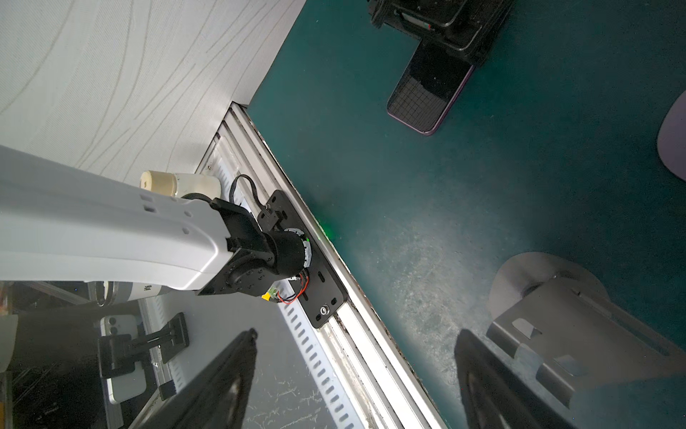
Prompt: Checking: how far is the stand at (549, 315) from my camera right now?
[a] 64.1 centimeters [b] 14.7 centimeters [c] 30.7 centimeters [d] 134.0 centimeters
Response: b

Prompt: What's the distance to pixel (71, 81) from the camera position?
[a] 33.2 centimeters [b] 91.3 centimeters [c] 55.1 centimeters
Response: a

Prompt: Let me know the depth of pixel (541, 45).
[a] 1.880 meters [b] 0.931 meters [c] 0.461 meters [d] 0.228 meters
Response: d

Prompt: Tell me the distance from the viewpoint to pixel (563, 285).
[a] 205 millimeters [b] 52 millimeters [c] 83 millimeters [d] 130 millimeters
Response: d

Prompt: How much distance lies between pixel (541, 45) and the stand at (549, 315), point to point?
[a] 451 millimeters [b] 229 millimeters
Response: b

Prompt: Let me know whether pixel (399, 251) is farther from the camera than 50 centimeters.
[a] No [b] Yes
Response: a

